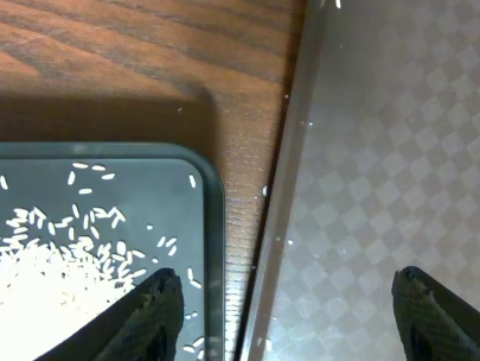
the black tray seen at [161, 203] lateral position vs fingertips ... 6.5 cm left
TCP approach distance the black tray seen at [161, 203] ... 9.9 cm
